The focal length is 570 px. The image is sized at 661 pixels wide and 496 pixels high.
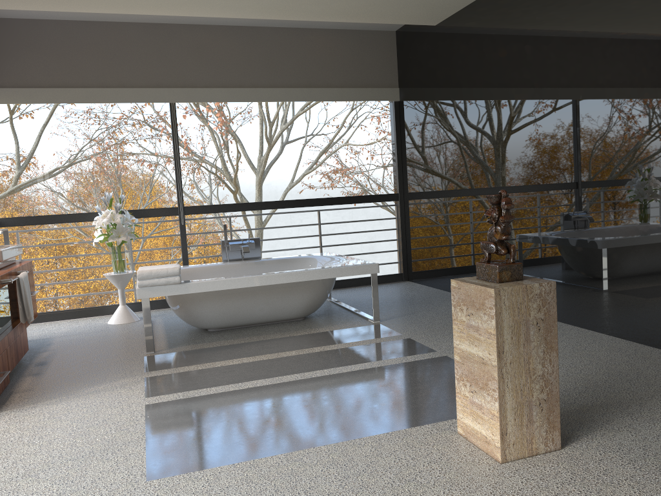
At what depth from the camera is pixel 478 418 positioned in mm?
2380

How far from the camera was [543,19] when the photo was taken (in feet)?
14.4

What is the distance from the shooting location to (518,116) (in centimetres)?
476

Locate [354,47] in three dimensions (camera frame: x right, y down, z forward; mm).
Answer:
(281, -2261, 6647)

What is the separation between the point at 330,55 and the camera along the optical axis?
6.56 meters

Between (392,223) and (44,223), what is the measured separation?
5.05 meters

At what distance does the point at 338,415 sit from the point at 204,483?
81 cm

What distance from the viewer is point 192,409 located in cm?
308

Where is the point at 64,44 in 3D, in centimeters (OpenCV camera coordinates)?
(-265, -197, 570)

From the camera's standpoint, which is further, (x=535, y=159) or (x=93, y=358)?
(x=535, y=159)

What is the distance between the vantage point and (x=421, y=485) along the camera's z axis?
2129 millimetres

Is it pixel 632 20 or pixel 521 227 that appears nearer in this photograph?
pixel 632 20

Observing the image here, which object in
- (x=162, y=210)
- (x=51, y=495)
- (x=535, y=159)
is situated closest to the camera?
(x=51, y=495)

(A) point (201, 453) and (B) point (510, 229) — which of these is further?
(A) point (201, 453)

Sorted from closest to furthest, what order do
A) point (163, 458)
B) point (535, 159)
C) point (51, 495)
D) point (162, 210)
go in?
point (51, 495) → point (163, 458) → point (535, 159) → point (162, 210)

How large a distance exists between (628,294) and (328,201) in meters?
3.59

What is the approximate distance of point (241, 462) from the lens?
241 cm

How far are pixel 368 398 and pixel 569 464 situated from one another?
43.9 inches

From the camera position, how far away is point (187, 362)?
3992mm

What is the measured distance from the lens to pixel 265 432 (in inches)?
107

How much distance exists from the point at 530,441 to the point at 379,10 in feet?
13.9

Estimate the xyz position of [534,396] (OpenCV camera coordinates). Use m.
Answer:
(0.81, 0.62, 2.28)

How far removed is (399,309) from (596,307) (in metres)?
1.80
